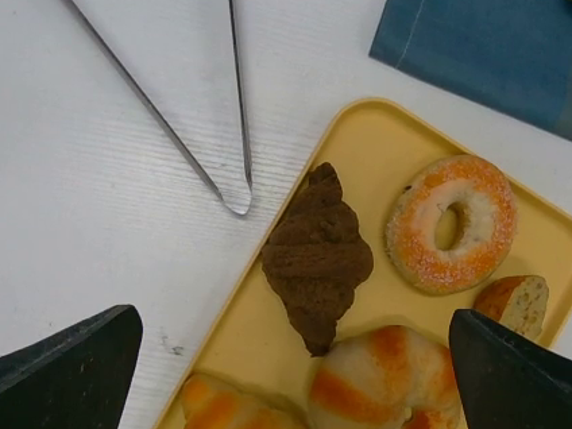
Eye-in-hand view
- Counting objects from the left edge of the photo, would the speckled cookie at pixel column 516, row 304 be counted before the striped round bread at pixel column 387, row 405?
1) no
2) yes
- 1
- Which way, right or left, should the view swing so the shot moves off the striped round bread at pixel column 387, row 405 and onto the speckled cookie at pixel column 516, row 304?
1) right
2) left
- 1
